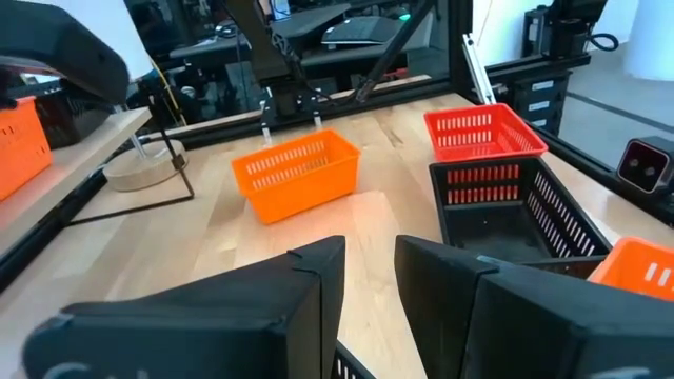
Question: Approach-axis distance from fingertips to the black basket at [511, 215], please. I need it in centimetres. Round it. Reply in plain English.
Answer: Around 24 centimetres forward.

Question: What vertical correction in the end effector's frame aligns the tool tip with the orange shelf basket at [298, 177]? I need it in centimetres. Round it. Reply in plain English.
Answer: It's 7 centimetres down.

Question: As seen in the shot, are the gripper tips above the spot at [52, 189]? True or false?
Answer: False.

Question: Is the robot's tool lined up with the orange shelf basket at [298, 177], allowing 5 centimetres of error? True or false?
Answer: false

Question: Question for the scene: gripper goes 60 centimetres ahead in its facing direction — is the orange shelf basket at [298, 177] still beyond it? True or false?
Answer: false

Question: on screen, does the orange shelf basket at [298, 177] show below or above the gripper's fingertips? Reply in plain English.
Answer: In the photo, the orange shelf basket at [298, 177] is above the gripper's fingertips.

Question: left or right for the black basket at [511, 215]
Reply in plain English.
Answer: Right!

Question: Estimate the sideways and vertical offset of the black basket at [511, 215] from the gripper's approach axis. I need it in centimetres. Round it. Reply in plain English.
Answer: It's 17 centimetres right and 9 centimetres down in the gripper's frame.

